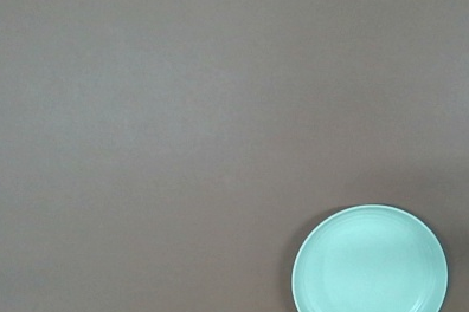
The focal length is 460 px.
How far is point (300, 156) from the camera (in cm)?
58.0
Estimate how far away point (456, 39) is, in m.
0.56
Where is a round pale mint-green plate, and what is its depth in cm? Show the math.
Pixel: (368, 274)
Endpoints: (293, 278), (447, 278)
Apparent size = 447 − 293 = 154 px
Real size ≈ 19.7 cm
Distance from the camera = focal length × real size ÷ apparent size = 460 × 19.7 ÷ 154 = 58.8 cm
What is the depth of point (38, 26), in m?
0.54
